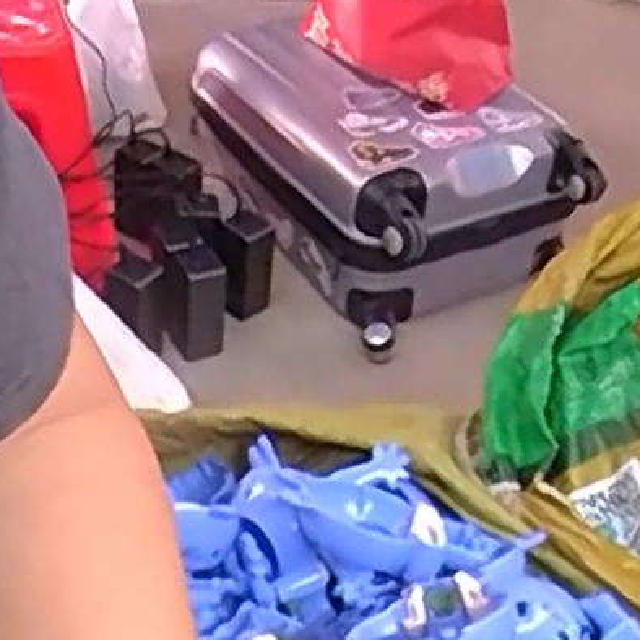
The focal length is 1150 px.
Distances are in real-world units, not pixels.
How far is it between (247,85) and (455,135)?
0.291 metres

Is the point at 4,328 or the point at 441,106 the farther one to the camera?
the point at 441,106

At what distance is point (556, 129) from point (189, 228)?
503 mm

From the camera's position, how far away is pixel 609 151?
258.7cm

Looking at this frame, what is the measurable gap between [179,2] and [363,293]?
108.1 cm

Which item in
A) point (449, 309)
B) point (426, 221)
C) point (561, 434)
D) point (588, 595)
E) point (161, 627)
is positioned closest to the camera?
point (161, 627)

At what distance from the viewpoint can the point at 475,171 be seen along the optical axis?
1.382 meters

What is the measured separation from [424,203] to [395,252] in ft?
0.221

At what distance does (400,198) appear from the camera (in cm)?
133.3

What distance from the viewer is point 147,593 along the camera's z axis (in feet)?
1.005

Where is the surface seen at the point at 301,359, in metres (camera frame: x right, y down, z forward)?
(-0.024, 0.051, 1.473)

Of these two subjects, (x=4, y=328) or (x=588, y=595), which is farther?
(x=588, y=595)

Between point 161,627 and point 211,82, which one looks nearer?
point 161,627

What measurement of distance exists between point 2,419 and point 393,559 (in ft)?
0.727

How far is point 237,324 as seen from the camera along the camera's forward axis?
1.512 meters

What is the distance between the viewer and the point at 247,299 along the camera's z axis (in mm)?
1465

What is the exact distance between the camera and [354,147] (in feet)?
4.591

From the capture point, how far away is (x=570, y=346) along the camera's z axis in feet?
1.846

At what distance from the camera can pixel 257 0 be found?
2191 mm

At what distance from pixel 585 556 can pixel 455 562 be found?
59 mm

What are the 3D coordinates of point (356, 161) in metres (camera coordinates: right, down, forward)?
(0.044, -0.190, 1.378)

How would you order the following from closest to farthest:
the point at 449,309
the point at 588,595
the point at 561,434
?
1. the point at 588,595
2. the point at 561,434
3. the point at 449,309

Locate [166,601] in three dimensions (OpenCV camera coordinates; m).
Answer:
(-0.041, 0.076, 0.311)
